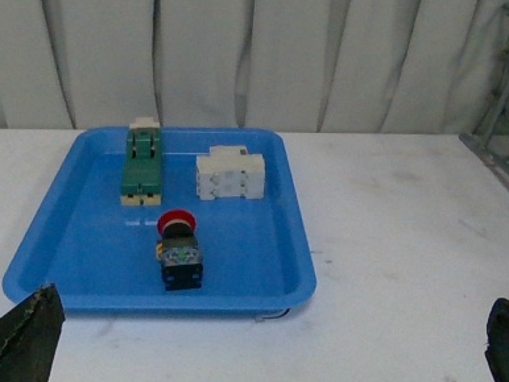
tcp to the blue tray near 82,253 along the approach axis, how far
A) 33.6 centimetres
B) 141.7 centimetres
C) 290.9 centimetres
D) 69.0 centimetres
A
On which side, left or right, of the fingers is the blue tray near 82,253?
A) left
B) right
A
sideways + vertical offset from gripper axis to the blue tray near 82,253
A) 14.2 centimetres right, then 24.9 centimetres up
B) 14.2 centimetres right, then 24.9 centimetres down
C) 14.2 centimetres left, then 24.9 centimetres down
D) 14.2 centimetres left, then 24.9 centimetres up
C
